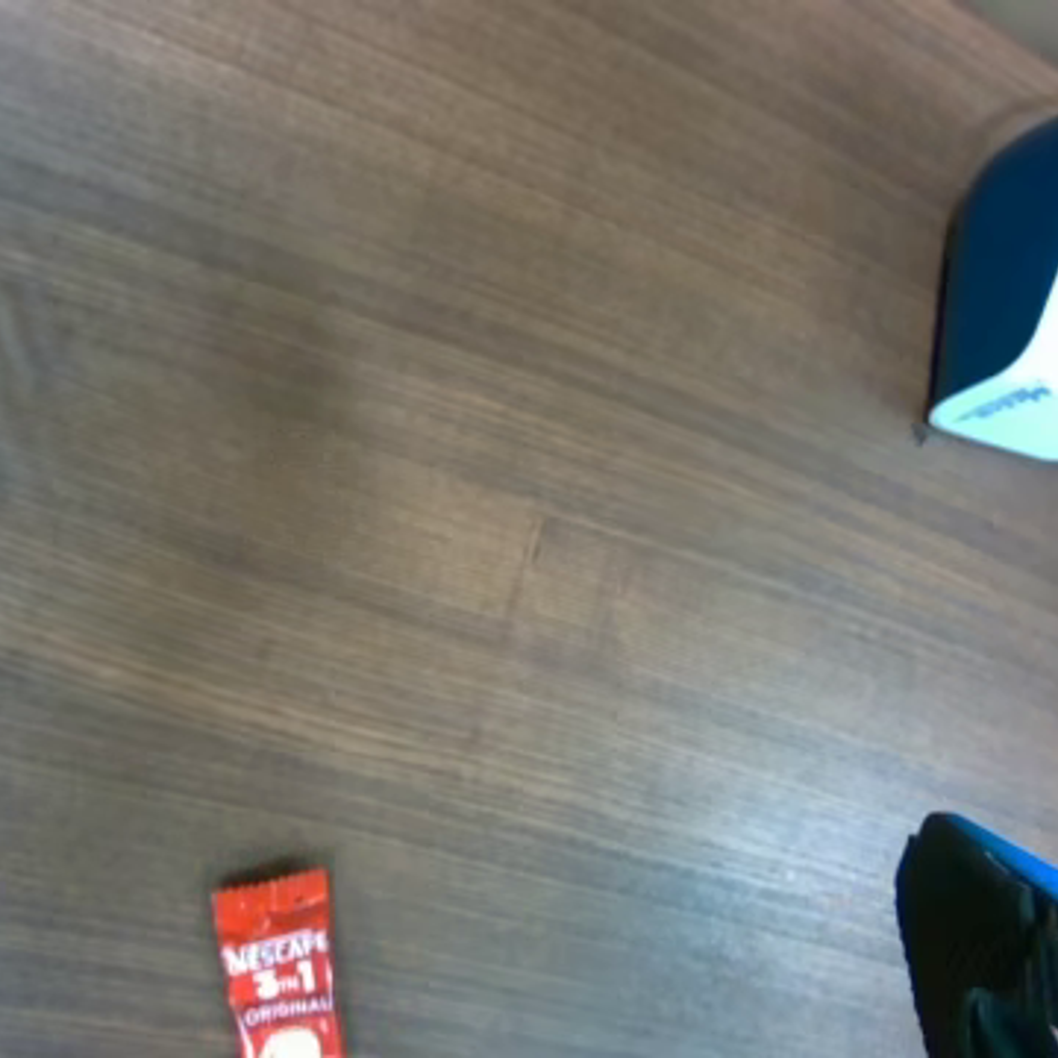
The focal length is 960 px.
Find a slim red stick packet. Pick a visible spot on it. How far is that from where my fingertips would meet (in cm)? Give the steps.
Where the fingertips would meet: at (424, 869), depth: about 9.5 cm
Slim red stick packet: at (274, 912), depth: about 28.5 cm
Ahead = object depth - fingertip depth = 28.5 - 9.5 = 19.0 cm
Right of the fingertips: about -4.7 cm
Down from the fingertips: about 8.0 cm
Distance = sqrt(ahead^2 + right^2 + down^2) = sqrt(19.0^2 + (-4.7)^2 + 8.0^2) = 21.1 cm
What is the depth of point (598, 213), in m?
0.351
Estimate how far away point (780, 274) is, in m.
0.373
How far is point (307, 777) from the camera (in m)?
0.297
